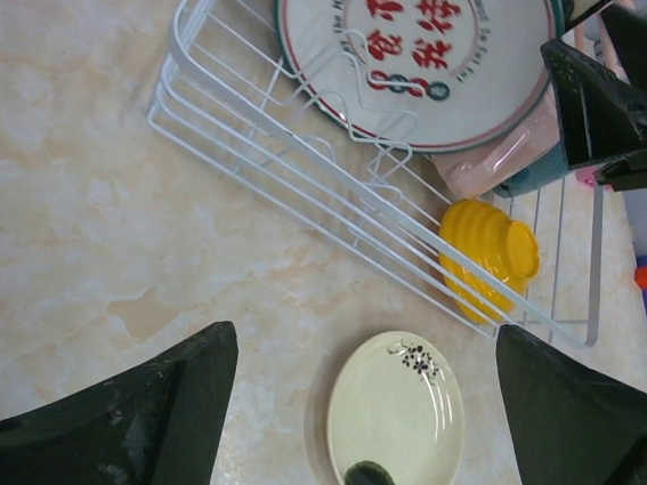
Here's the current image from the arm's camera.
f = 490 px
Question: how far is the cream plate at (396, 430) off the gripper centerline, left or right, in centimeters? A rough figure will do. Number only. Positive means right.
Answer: 3

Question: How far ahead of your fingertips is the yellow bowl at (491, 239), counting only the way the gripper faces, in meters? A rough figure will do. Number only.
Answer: 0.23

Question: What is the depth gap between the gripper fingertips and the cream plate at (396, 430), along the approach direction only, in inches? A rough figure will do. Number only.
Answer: 3

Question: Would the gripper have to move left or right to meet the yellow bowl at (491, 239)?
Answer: right

